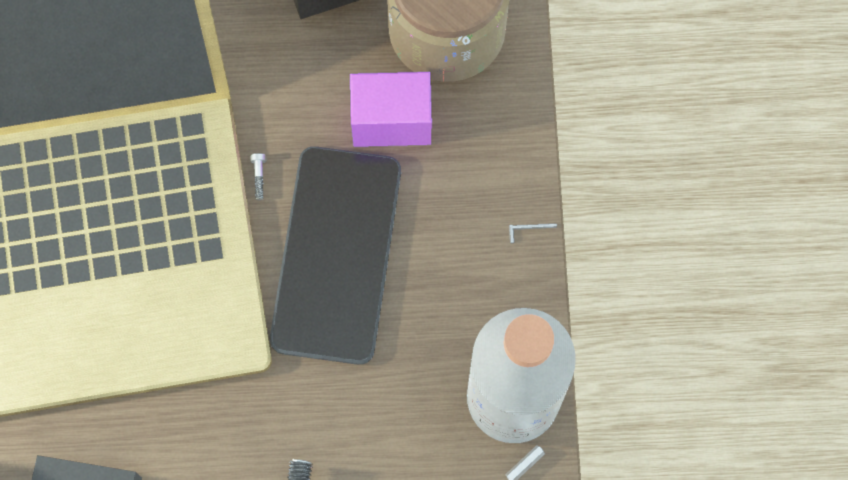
The bolt located at [258, 163] — depth, in metres? A rough figure will do.
Answer: 1.3
the camera and point [53, 267] less than 3 m apart? Reply YES or NO.
Answer: YES
Point [69, 117] — depth, in metres? A rough figure will do.
Answer: 1.3
Length of the straight line joining point [29, 51] and the hex key located at [527, 227], in metres? A rough figure will do.
Answer: 0.4
For this image, determine the depth of the hex key located at [527, 227]. (Unit: metres) A rough figure will do.
Answer: 1.3
the camera and point [28, 294] less than 0.8 m apart? Reply YES or NO.
Answer: NO
Who is nearer to the camera, the bottle located at [519, 374] or point [168, 205]?
Answer: bottle located at [519, 374]
